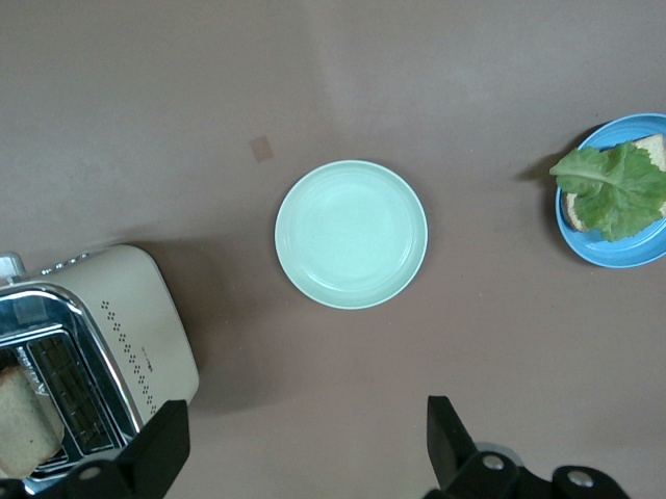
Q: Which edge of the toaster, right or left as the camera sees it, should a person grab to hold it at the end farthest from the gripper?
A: left
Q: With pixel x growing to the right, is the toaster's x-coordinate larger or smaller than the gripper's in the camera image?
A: smaller
